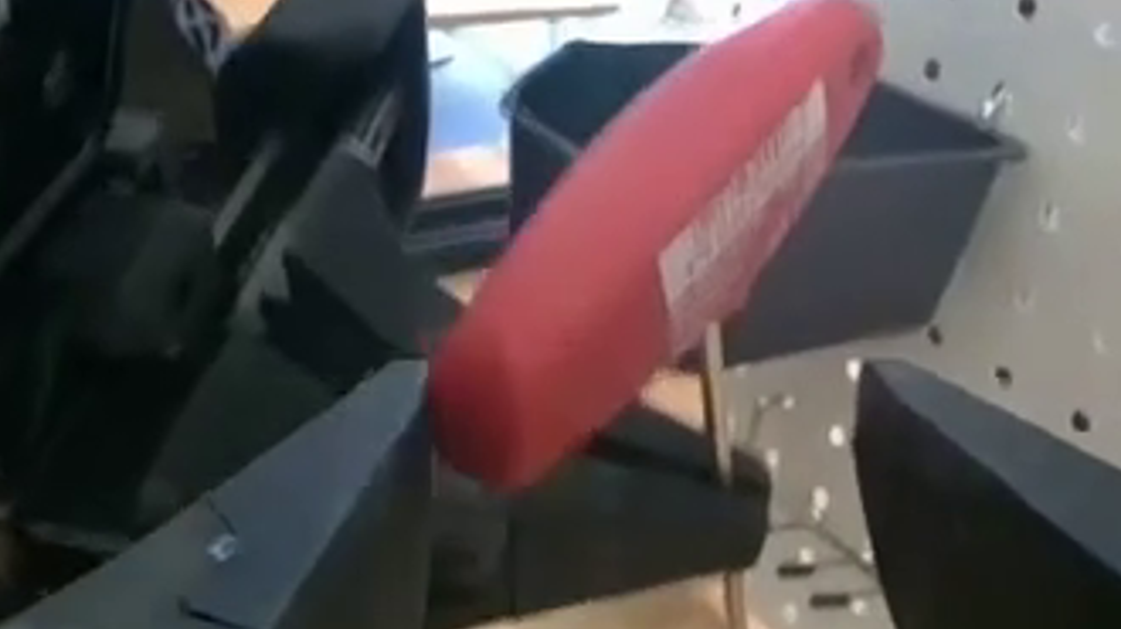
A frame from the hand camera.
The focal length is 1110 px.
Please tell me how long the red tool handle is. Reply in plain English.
The span of the red tool handle along its longest direction is 6.8 cm.
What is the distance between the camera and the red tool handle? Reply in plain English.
The z-distance from the camera to the red tool handle is 11.1 cm.
